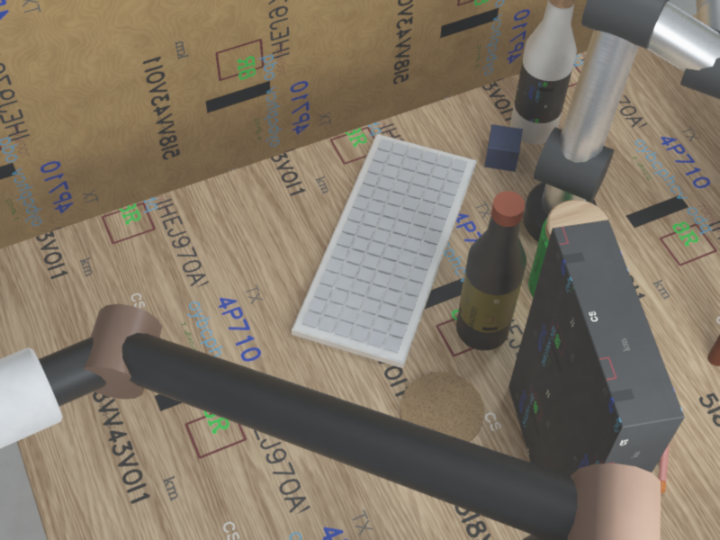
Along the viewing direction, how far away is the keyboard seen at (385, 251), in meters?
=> 1.27 metres.
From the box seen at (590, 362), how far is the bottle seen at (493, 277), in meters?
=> 0.22 metres.
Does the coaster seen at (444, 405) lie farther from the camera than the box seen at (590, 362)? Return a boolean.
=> True
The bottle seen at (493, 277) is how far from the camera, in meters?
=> 1.10 metres.
